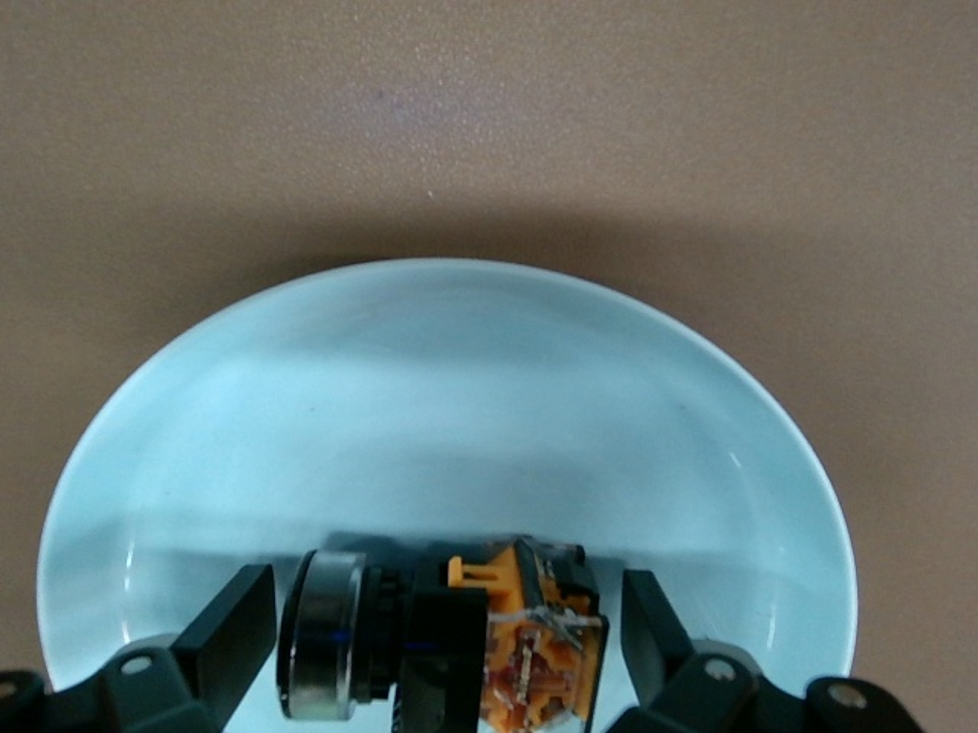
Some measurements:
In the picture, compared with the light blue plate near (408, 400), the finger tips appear lower.
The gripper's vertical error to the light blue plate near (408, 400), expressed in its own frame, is 5.5 cm up.
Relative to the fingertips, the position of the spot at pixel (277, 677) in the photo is lower.
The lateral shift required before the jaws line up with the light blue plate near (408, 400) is 0.9 cm to the left.
